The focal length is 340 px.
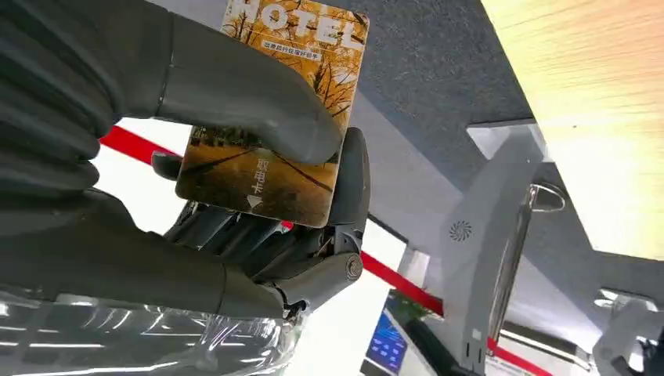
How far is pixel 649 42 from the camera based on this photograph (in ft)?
0.609
